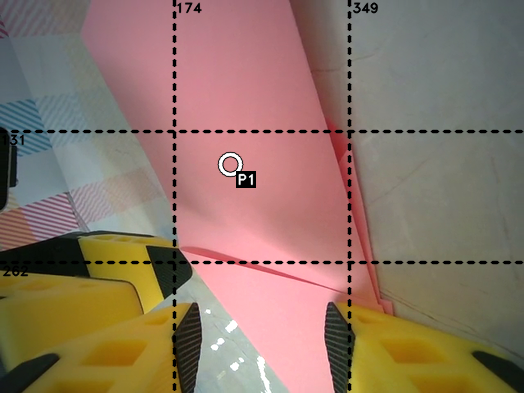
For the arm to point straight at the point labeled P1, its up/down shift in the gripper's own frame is 1.3 inches up.
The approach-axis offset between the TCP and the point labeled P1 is 1.5 inches.
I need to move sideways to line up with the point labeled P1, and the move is 0.4 inches to the left.
